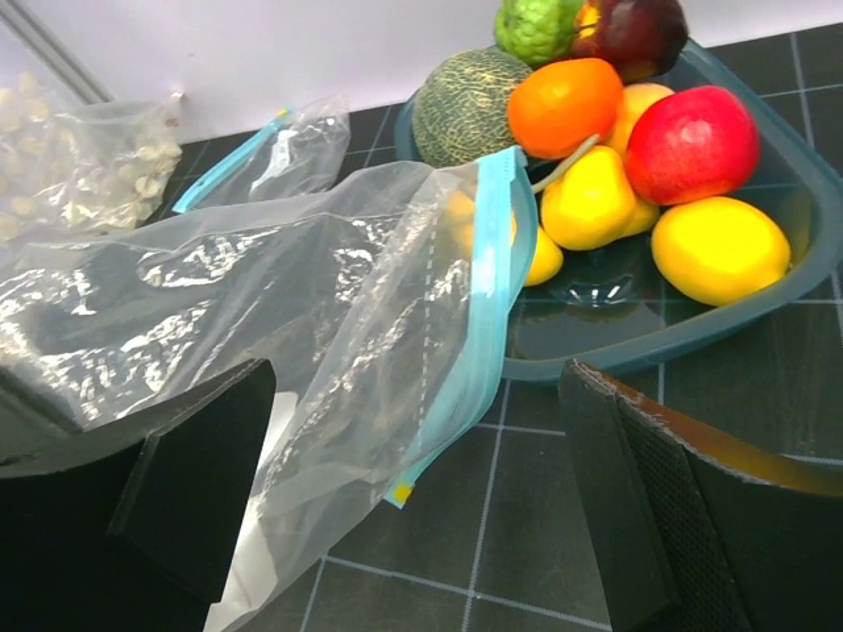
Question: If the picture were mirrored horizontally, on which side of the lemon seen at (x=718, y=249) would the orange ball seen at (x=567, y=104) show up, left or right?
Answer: right

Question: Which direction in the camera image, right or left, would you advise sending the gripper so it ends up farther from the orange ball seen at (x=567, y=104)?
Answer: left

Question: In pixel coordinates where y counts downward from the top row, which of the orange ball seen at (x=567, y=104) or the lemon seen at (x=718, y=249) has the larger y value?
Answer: the lemon

